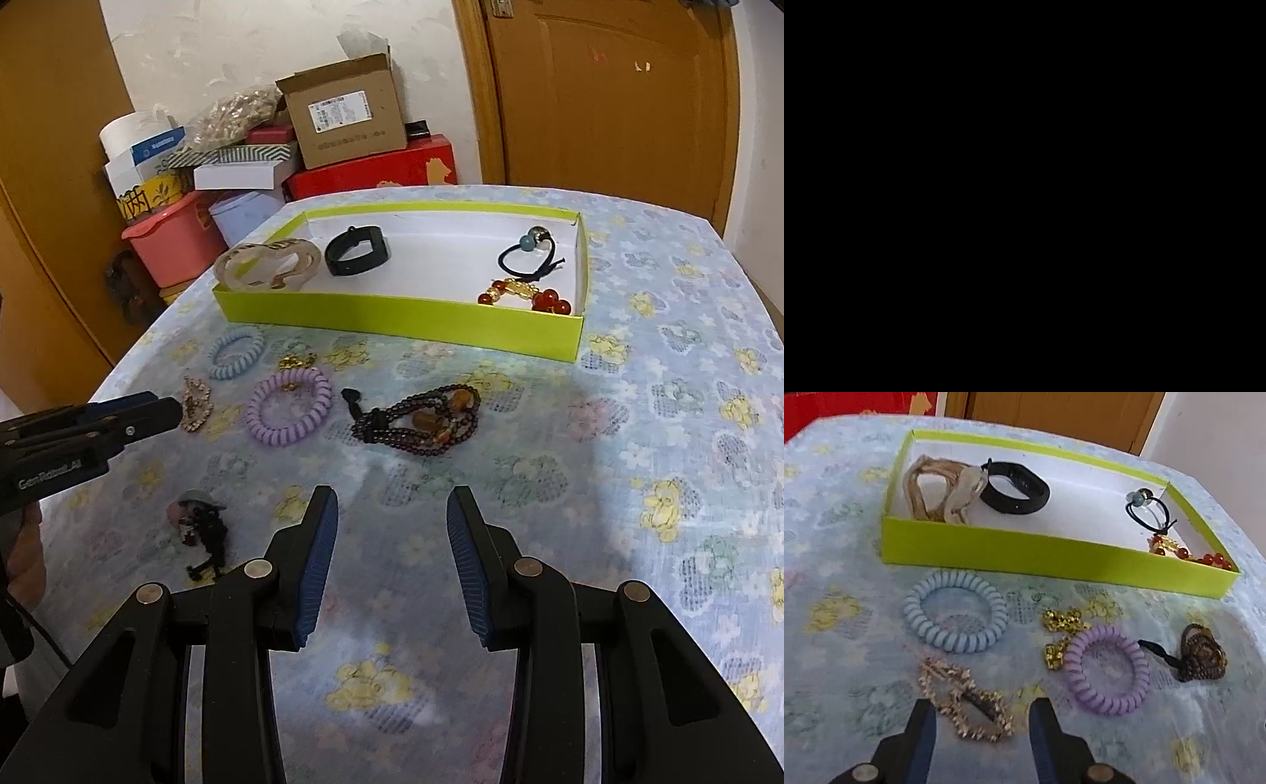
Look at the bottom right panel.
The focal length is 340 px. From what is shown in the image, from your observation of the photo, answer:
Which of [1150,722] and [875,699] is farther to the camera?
[1150,722]

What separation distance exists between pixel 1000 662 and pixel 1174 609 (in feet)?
0.481

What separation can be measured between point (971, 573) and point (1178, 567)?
0.483ft

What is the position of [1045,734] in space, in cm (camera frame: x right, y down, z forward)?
(0.7, 4.1, 8.8)

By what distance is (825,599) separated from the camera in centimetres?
16.0

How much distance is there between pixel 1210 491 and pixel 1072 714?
1.411 meters

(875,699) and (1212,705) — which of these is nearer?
(875,699)

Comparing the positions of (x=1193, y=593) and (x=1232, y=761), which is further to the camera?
(x=1193, y=593)

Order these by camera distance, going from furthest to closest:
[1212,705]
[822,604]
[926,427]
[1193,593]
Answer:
1. [926,427]
2. [1193,593]
3. [1212,705]
4. [822,604]

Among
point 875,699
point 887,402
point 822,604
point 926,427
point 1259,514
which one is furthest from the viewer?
point 1259,514

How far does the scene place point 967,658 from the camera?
0.160 meters

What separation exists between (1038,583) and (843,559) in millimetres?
122

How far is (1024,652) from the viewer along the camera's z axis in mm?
172

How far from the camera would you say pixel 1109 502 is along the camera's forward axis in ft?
1.078

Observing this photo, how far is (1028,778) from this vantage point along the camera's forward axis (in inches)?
4.93

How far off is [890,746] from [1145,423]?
1549mm

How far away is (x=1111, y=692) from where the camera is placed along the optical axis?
0.169m

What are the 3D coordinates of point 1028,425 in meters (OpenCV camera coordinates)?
(0.023, -0.549, 1.051)

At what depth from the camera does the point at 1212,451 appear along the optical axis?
3.864 feet

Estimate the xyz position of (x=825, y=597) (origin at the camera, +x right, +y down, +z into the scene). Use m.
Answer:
(-0.107, 0.003, 0.160)

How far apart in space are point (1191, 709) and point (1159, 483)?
0.260m

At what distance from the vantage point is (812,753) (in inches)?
4.10

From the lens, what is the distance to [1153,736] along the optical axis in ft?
0.510
